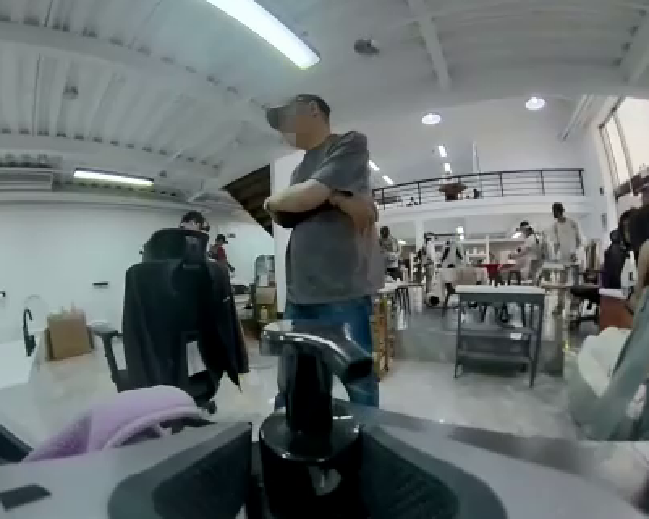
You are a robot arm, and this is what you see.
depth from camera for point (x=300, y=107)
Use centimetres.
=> 98.5 centimetres
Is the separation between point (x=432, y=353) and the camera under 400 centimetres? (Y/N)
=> Y
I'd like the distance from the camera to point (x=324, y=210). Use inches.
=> 39.3 inches
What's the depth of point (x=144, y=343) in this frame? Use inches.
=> 29.8 inches
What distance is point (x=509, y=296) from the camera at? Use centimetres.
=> 175.9 centimetres
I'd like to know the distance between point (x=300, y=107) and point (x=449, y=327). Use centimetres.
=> 255.3 centimetres
